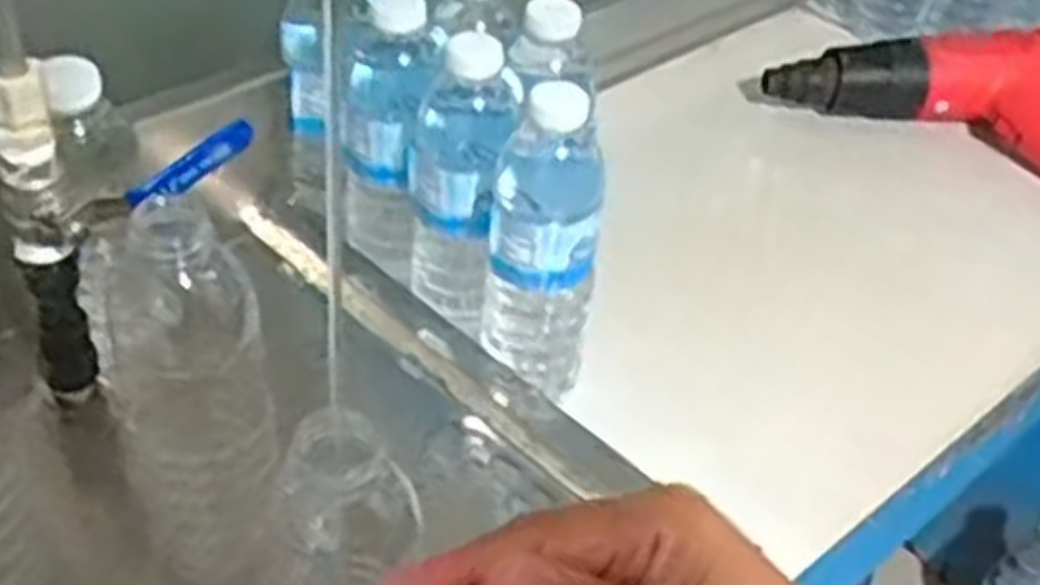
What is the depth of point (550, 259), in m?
0.680
